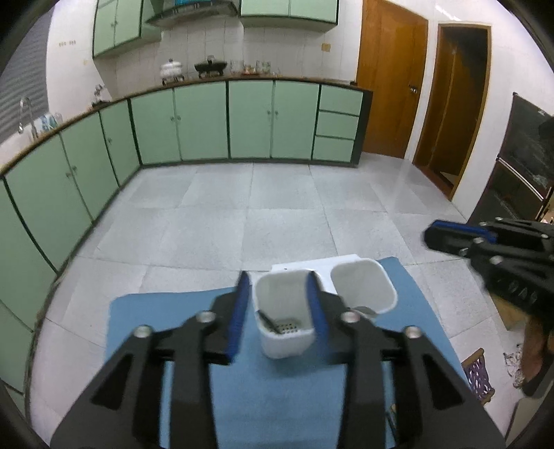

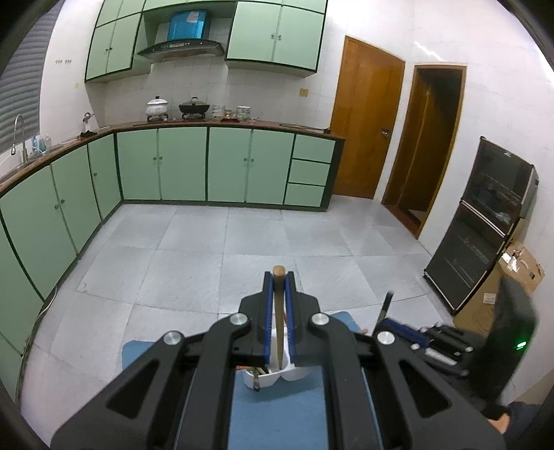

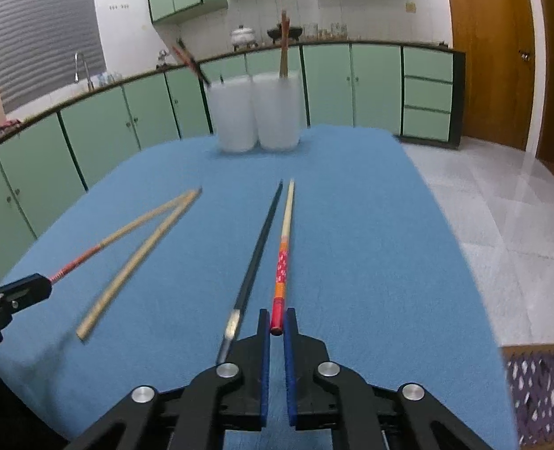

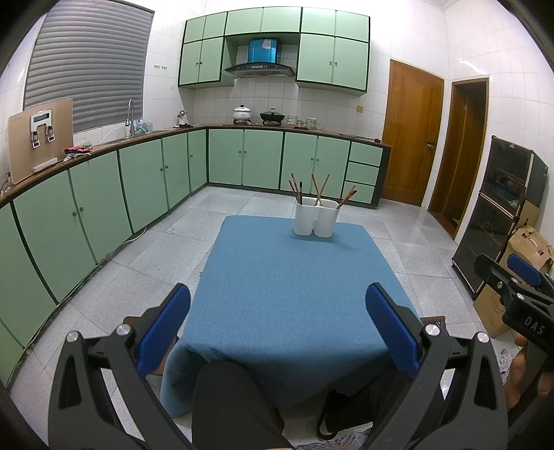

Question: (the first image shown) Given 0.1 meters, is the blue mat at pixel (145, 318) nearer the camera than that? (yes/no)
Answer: No

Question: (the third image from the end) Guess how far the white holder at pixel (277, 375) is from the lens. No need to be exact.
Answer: Approx. 0.3 meters

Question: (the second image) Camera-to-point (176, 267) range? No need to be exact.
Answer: Approx. 1.3 meters

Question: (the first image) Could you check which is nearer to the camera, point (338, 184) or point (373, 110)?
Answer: Point (338, 184)

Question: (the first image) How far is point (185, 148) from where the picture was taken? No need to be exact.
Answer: Approx. 1.7 meters

